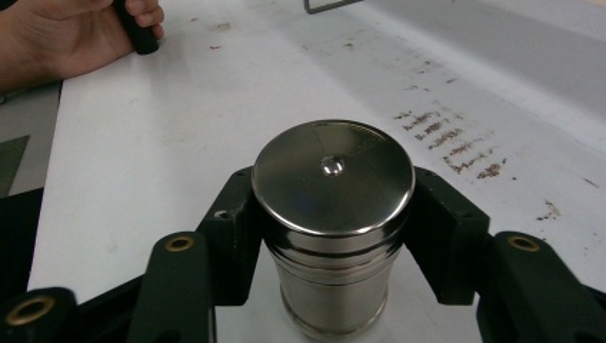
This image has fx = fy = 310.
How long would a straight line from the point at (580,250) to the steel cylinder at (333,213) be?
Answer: 0.135 m.
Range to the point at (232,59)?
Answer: 0.298 m.
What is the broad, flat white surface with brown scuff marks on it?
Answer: It is a tabletop.
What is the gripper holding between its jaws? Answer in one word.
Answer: Canister
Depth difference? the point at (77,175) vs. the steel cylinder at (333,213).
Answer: 0.132 m.
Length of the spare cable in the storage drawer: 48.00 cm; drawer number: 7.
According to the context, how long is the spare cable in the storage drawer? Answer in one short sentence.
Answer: The spare cable is 48.00 cm long.
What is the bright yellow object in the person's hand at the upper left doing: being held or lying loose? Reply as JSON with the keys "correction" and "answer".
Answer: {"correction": "The object in the hand is black, not bright yellow.", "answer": "being held"}
